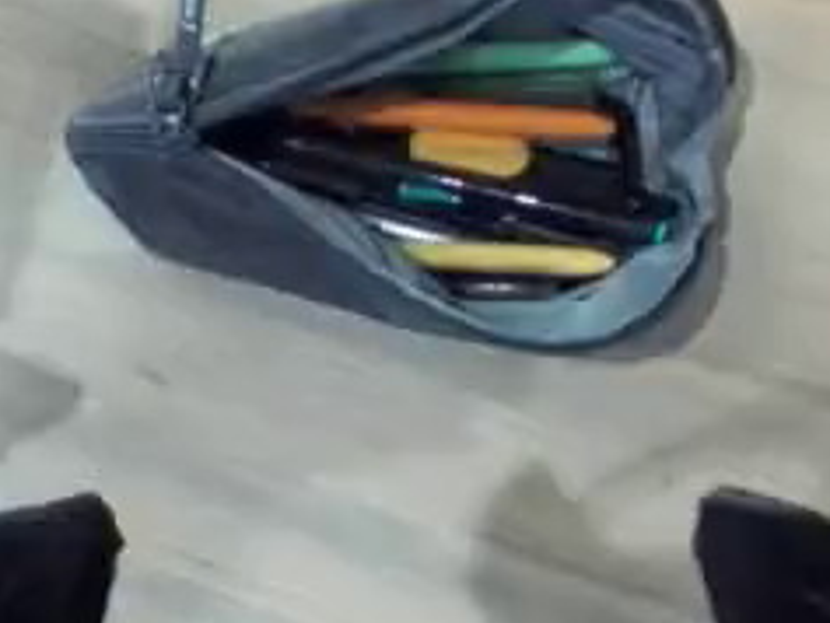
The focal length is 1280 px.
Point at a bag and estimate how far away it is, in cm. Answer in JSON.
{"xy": [229, 222], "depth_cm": 43.9}
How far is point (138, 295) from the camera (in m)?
0.508
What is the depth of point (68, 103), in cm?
51.1
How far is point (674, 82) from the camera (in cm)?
43.8
